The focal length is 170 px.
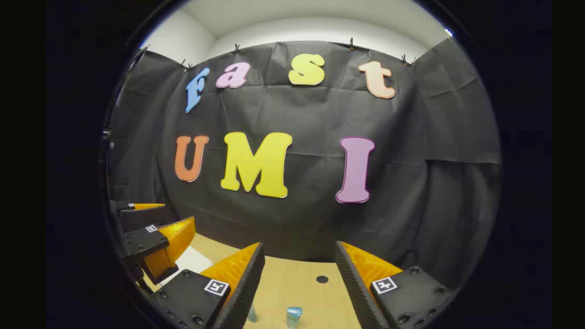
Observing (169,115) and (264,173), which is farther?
(169,115)

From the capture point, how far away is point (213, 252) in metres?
0.70

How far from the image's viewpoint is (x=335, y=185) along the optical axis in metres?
0.68

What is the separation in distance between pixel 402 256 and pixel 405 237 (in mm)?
155

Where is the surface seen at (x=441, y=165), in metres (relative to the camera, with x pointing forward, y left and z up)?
(0.653, -0.781, 0.026)

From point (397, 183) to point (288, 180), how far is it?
0.52m

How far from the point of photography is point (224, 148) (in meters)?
0.80

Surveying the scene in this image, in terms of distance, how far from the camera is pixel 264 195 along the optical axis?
0.72 m

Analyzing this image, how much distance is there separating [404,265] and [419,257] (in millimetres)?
116

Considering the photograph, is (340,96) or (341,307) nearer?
(341,307)

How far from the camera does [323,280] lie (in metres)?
0.57

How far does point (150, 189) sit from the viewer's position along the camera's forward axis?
36.62 inches

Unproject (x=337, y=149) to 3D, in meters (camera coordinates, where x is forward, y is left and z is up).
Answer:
(0.699, -0.187, 0.076)

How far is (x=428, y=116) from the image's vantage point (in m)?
0.72

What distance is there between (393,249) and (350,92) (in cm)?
93.9

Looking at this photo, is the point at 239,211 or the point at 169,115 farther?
the point at 169,115

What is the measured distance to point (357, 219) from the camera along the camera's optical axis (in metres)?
0.70
